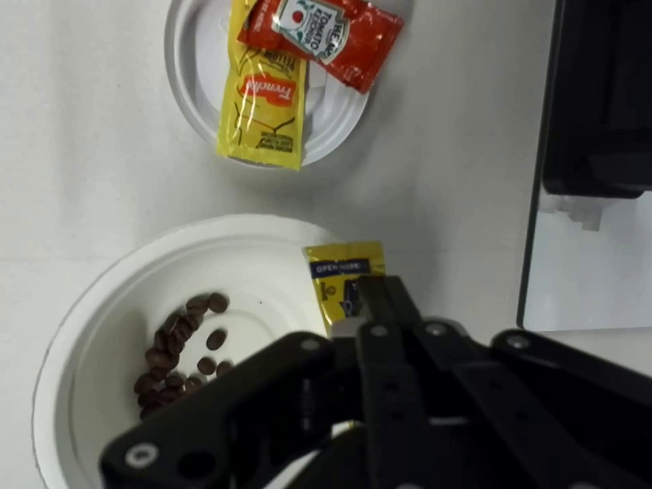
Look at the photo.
The red packet at (322, 37) — depth (cm)?
about 21.2 cm
The spot at pixel (311, 32) — depth (cm)?
about 21.0 cm
The yellow packet at (261, 109) — depth (cm)?
about 20.9 cm
The bowl at (52, 400) — depth (cm)?
about 17.9 cm
The spot at pixel (185, 187) — depth (cm)?
about 22.3 cm
The spot at pixel (229, 403) — depth (cm)?
about 9.8 cm
